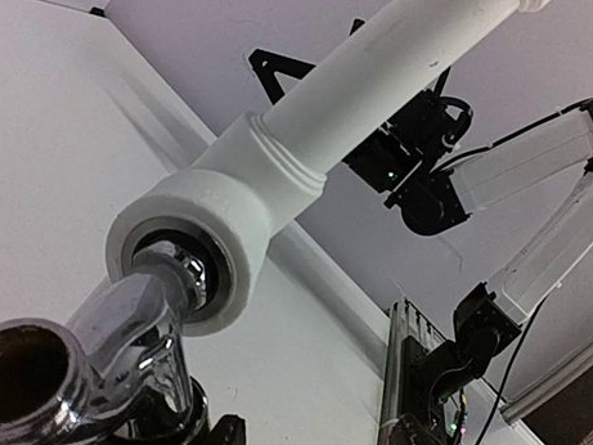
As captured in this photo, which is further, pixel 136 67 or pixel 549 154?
pixel 136 67

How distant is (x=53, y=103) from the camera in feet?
1.206

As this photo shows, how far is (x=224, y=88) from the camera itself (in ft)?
2.117

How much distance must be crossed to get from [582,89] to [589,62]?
46 mm

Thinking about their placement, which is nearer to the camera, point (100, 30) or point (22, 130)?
point (22, 130)

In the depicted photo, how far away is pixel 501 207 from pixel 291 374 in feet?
1.412

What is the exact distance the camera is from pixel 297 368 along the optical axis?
0.395m

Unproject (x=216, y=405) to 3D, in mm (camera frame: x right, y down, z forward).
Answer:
(-57, 128, 285)

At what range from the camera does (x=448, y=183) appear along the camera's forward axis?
1.418 ft

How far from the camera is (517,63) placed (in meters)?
0.559

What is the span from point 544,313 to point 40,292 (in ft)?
2.371

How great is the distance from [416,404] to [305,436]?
192mm

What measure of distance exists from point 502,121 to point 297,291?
38.8 centimetres

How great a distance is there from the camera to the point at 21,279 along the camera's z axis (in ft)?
0.746

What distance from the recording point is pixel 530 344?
0.673m

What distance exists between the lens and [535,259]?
428mm

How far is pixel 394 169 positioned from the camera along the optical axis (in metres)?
0.430

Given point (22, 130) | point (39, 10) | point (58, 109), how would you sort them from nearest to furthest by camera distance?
point (22, 130) < point (58, 109) < point (39, 10)

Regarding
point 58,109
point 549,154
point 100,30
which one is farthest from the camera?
point 100,30

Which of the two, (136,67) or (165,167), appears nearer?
(165,167)

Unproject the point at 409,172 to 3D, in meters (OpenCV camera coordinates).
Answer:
(0.113, -0.050, 0.428)

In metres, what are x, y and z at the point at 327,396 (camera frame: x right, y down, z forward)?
(0.028, 0.166, 0.396)

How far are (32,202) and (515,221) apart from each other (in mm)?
632
